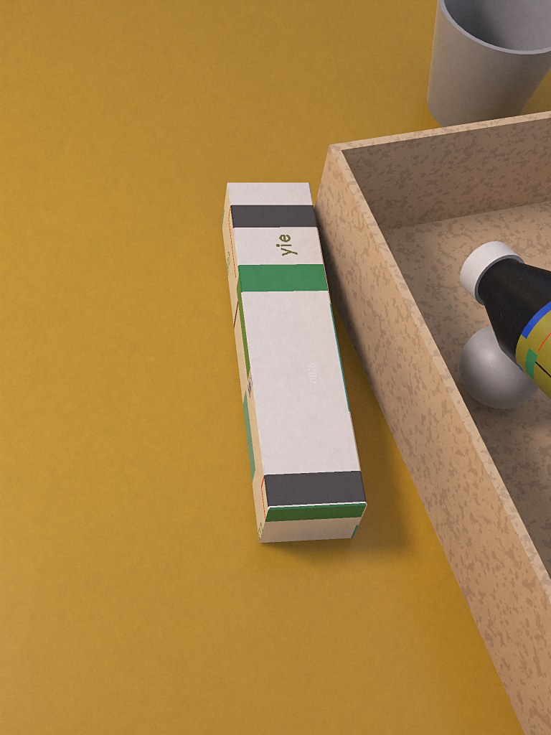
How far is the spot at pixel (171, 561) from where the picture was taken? 0.505 metres
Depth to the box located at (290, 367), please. 0.530 metres
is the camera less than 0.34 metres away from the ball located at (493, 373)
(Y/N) N
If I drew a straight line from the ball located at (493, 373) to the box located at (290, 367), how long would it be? 0.100 metres
